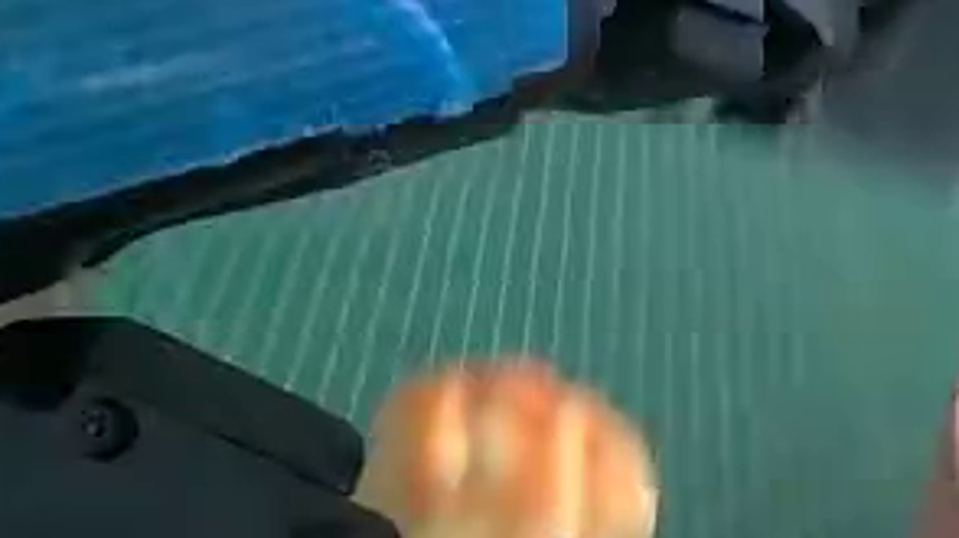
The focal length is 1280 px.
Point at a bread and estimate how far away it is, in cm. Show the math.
Pixel: (507, 467)
Endpoints: (373, 422), (657, 509)
Apparent size = sqrt((657 - 373)^2 + (509 - 422)^2) = 297 px
Physical size: about 7.3 cm
Depth = focal length * physical size / apparent size = 1280 * 7.3 / 297 = 31.5 cm
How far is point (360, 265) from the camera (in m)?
0.405
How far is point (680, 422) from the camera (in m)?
0.401
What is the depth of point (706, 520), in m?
0.376
